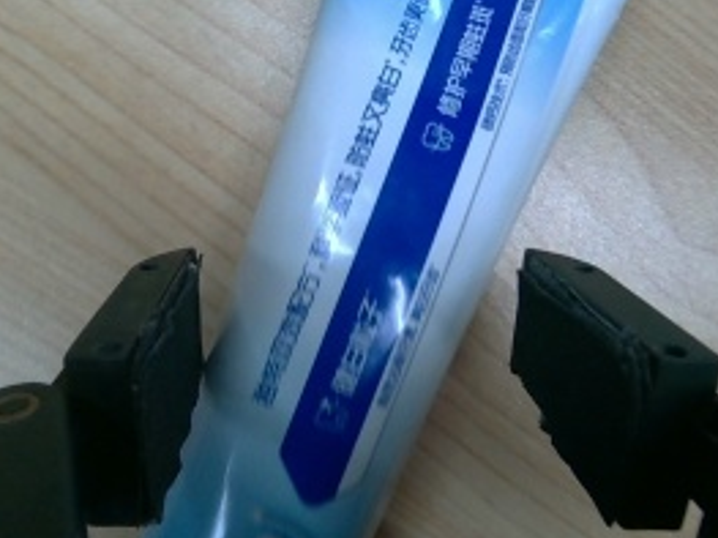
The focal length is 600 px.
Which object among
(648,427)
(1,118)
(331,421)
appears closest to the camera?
(648,427)

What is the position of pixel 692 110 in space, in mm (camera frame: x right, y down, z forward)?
(66, -32, 124)

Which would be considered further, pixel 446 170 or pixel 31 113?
pixel 31 113

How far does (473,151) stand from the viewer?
10.0 centimetres

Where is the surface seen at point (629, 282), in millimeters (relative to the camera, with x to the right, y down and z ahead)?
(55, 3, 126)

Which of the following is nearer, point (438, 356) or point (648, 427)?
point (648, 427)

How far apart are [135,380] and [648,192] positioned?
0.350 ft

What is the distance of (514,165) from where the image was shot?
102 millimetres

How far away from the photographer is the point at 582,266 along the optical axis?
0.09 meters

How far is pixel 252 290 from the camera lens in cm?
9.7

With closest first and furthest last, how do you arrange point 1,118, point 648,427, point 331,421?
point 648,427 < point 331,421 < point 1,118

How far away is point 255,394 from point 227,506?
0.057 feet

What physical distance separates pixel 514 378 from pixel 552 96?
5.7cm

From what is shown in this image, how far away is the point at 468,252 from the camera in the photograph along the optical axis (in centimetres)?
10.1

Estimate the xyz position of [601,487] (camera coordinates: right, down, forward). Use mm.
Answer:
(31, 28, 79)

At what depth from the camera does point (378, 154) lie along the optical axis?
0.320 feet

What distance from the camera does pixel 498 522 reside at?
12.8 centimetres

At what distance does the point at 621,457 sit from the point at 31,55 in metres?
0.13

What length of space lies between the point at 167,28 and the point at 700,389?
0.373 feet

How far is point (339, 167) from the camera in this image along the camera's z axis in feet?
0.32

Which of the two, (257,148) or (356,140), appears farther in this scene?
(257,148)

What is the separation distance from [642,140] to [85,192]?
0.12 m

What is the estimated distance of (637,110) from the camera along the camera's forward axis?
0.407 ft
